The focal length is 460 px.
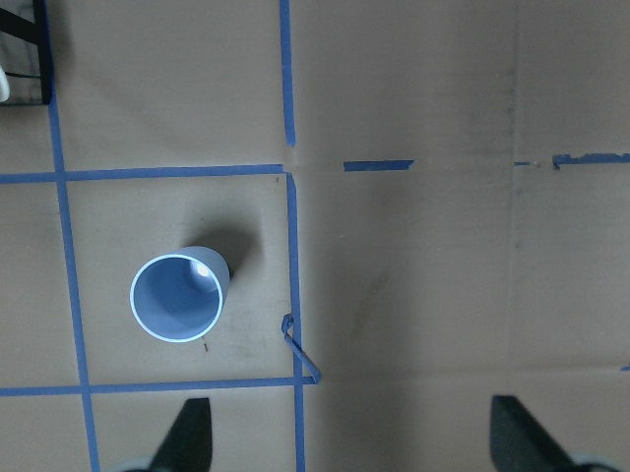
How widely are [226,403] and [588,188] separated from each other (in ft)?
1.525

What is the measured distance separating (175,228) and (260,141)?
130 mm

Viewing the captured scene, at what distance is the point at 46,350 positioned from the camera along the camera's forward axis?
504mm

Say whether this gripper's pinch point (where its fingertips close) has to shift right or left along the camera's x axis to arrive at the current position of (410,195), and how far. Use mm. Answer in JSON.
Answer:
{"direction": "right", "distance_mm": 86}

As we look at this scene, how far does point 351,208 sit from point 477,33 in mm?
218

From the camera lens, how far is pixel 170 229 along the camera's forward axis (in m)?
0.487

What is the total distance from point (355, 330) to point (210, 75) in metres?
0.313

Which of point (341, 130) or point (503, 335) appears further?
point (503, 335)

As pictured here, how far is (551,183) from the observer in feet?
1.598

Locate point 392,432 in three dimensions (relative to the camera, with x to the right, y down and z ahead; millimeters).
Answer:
(85, 230, 531)

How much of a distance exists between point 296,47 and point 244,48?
0.052 metres

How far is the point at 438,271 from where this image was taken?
1.641 feet

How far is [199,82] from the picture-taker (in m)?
0.462

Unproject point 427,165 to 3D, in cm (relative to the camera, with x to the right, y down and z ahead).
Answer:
(11.5, -7.4, 48.1)

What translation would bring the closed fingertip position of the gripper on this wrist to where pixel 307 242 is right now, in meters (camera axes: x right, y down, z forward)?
(-0.024, -0.051, 0.332)

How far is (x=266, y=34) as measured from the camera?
1.498ft

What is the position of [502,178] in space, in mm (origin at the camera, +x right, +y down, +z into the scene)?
(195, -61, 485)

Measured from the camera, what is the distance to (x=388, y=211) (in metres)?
0.488

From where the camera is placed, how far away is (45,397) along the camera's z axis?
0.513m

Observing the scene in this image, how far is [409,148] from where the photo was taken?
0.478m

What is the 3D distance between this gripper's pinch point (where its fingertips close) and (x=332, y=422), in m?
0.399

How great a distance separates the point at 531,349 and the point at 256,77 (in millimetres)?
425

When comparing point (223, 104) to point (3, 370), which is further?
point (3, 370)

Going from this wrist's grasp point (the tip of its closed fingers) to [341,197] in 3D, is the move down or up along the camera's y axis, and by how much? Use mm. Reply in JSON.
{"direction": "up", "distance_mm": 99}

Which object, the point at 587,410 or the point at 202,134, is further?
the point at 587,410
